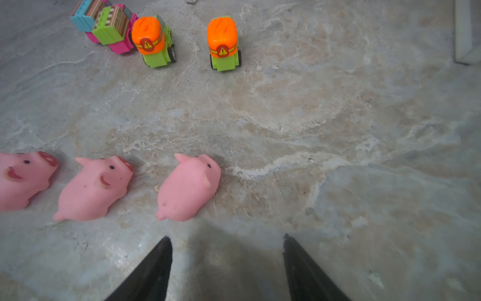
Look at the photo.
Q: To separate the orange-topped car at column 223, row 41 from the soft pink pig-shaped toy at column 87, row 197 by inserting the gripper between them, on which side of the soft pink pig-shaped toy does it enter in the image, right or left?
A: Right.
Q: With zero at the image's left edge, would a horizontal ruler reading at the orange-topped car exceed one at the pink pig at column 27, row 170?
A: Yes.
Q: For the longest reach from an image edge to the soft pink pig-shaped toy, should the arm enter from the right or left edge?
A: Right.
